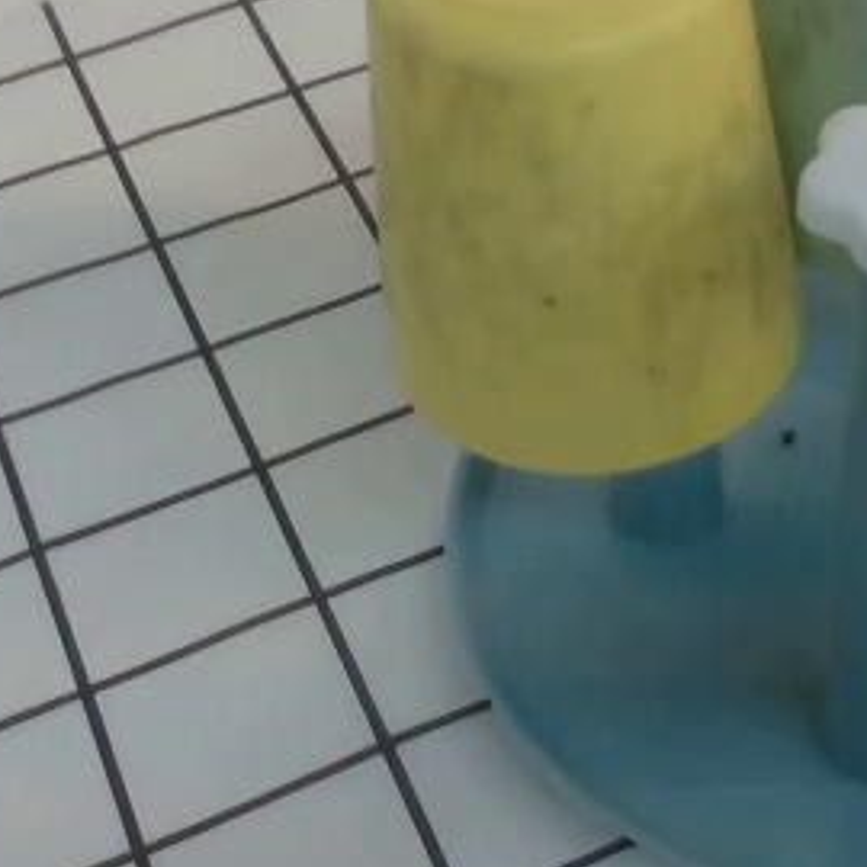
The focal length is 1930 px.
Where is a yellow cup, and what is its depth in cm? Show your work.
Position in the image: (582, 194)
Edges: (380, 180), (772, 136)
Size in pixels = sqrt((772 - 380)^2 + (180 - 136)^2) = 394 px
True size ≈ 6.6 cm
Depth = focal length * true size / size in pixels = 1930 * 6.6 / 394 = 32.3 cm
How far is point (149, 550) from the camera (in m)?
0.417
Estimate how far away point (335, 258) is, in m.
0.474
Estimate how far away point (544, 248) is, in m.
0.312
